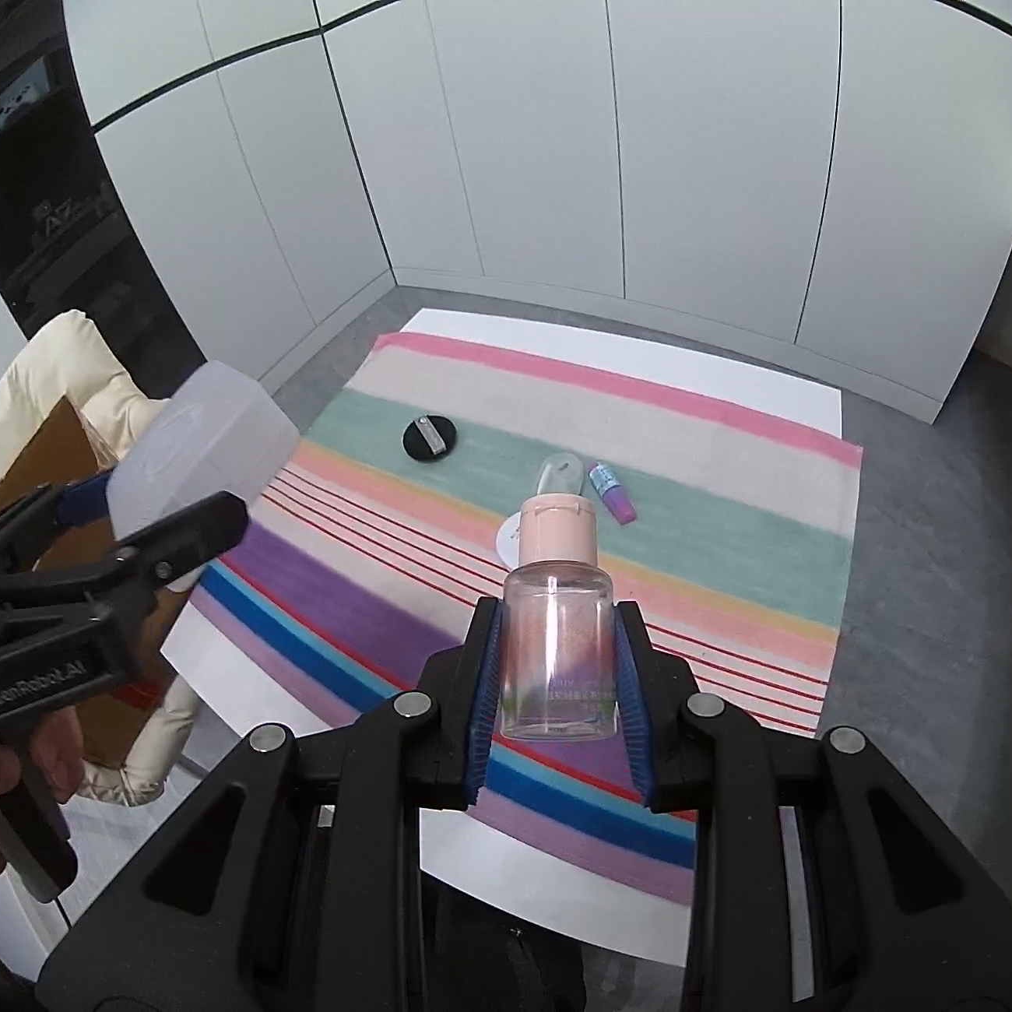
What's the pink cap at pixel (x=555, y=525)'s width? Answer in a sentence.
A grasp on the pink cap at pixel (x=555, y=525) requires a jaw opening of about 0.7 inches.
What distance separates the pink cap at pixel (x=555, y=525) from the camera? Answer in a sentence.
The distance between the camera and the pink cap at pixel (x=555, y=525) comes out to 4.5 inches.
